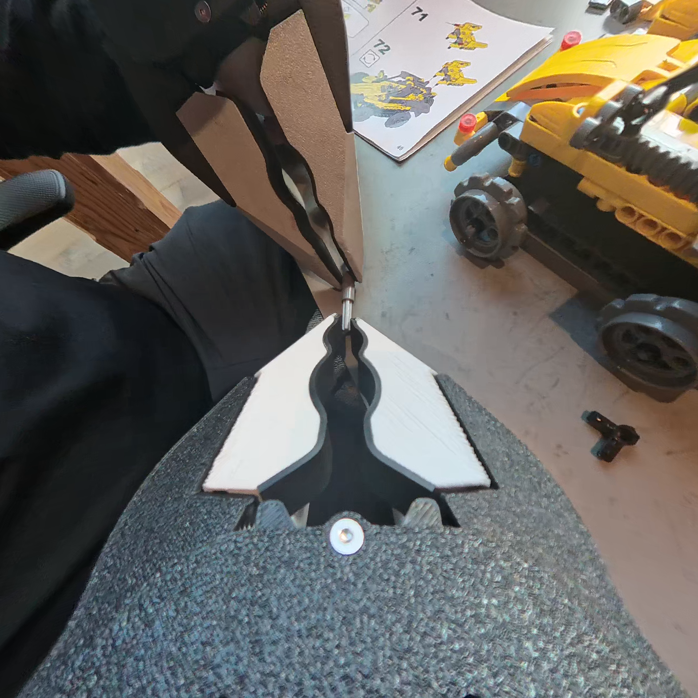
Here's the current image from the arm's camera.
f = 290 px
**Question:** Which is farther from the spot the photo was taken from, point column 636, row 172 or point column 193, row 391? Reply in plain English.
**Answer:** Point column 193, row 391 is further.

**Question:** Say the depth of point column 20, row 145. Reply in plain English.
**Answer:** Point column 20, row 145 sits about 242 mm away.

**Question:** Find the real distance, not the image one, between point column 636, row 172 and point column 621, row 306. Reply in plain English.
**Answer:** Around 44 mm, point to point.

